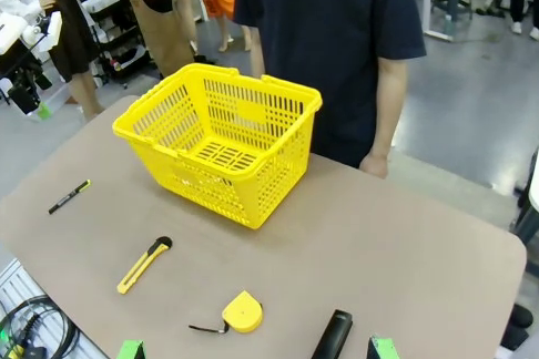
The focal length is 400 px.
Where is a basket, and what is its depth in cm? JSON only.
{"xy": [222, 136], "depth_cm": 94.5}
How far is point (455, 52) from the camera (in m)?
2.798
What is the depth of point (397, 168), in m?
2.091
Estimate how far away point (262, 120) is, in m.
0.832
